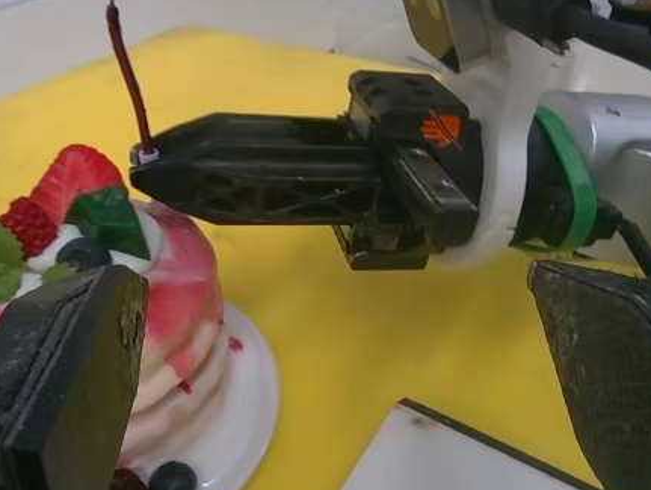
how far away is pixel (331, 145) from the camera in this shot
0.178 meters
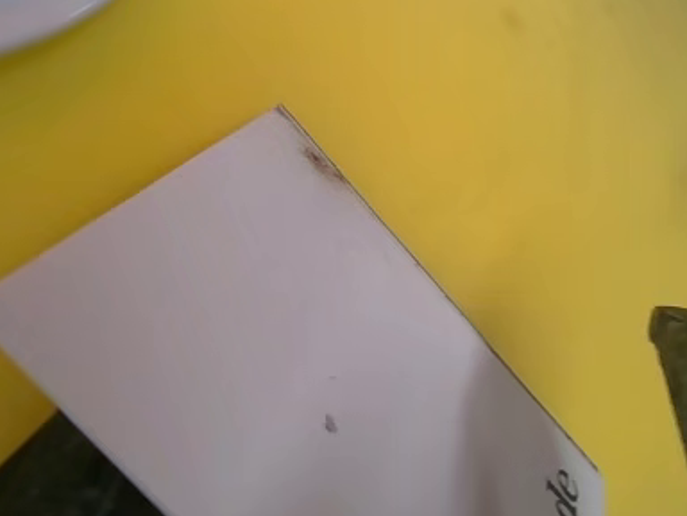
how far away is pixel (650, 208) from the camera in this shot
0.159 meters
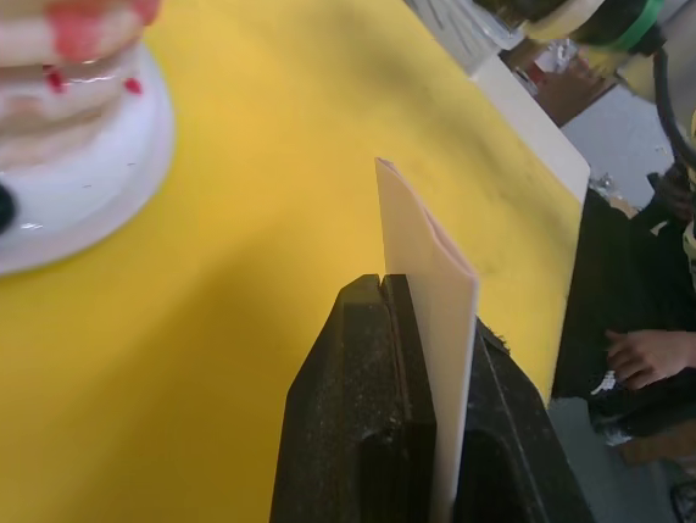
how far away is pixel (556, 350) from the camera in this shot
0.229 meters
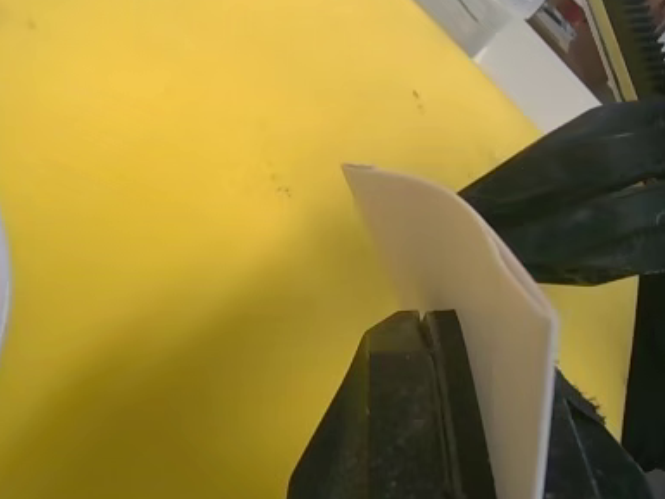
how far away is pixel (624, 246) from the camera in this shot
0.116 meters
